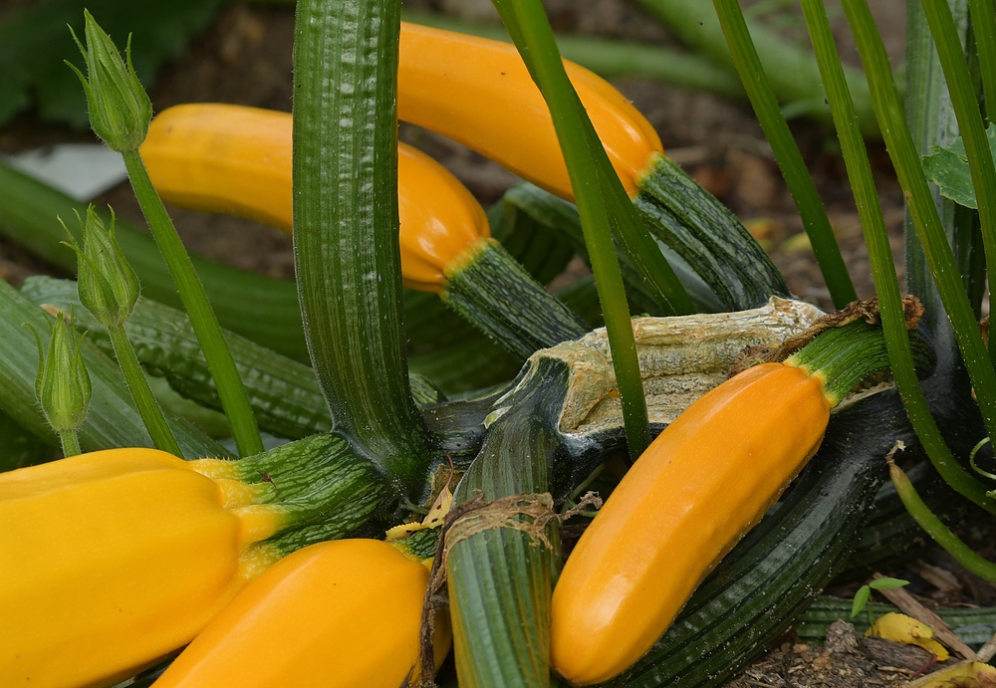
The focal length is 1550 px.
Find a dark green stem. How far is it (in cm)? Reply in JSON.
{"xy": [198, 312], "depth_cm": 56.4}
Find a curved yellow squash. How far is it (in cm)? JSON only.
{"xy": [262, 181], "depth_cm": 66.8}
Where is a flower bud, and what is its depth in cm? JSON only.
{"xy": [113, 91], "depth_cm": 51.6}
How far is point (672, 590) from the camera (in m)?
0.506
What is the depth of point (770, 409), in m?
0.540
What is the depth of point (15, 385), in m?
0.619
